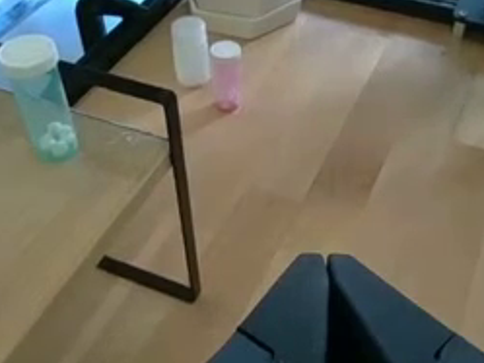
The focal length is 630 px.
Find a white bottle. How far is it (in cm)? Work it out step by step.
Position in the image: (191, 53)
Edge pixels: (187, 16), (194, 85)
Size in pixels = √((194 - 187)² + (85 - 16)²) = 69 px
Real size ≈ 6.6 cm
Distance = focal length · real size / size in pixels = 630 · 6.6 / 69 = 60.3 cm
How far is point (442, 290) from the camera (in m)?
0.451
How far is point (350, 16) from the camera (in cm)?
71.5
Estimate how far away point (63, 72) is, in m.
0.335
